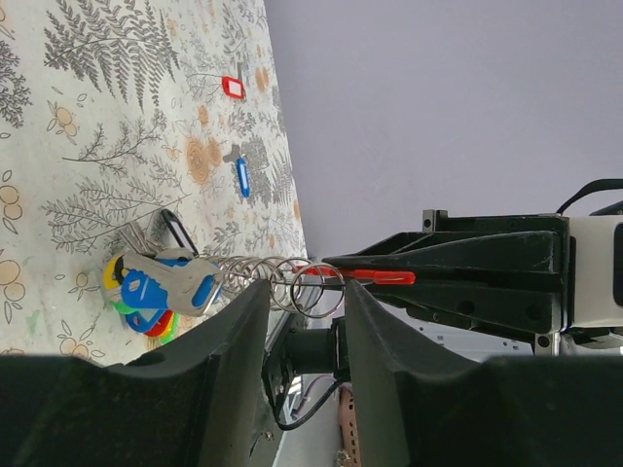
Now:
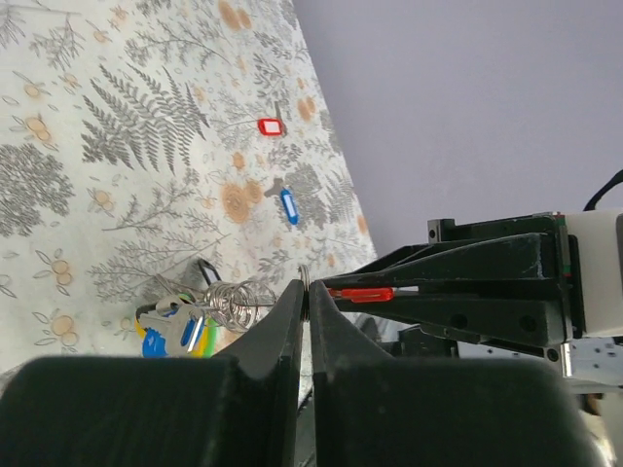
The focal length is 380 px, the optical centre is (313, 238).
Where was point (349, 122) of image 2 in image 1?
[296, 104]
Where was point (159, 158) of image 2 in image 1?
[129, 87]
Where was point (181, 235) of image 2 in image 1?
[145, 185]
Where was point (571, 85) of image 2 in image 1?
[498, 113]
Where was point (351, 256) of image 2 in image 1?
[287, 240]
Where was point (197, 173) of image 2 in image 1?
[165, 117]
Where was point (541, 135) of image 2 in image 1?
[468, 152]
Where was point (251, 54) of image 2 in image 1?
[221, 3]
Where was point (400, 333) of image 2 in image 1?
[335, 320]
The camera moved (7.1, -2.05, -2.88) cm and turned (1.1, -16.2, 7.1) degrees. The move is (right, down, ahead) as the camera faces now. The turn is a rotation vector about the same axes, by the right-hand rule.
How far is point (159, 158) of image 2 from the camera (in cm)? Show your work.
In image 1: (129, 87)
Lens distortion: small
Corrected for the turn = (129, 87) rotated by (-1.1, 16.2, -7.1) degrees = (234, 124)
Disparity in x = 234 − 159 = 75 px
Pixels from centre = 234 − 313 = -79 px
Depth = (focal length × move right − pixels from centre × move ahead) / disparity = (380 × 7.1 − (-79) × (-2.88)) / 75 = (2698 − 227.52) / 75 = 2470.48 / 75 = 32.9 cm
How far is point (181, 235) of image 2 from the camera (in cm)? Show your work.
In image 1: (145, 185)
Lens distortion: small
Corrected for the turn = (145, 185) rotated by (-1.1, 16.2, -7.1) degrees = (258, 209)
Disparity in x = 258 − 181 = 77 px
Pixels from centre = 258 − 313 = -55 px
Depth = (focal length × move right − pixels from centre × move ahead) / disparity = (380 × 7.1 − (-55) × (-2.88)) / 77 = (2698 − 158.4) / 77 = 2539.6 / 77 = 33.0 cm
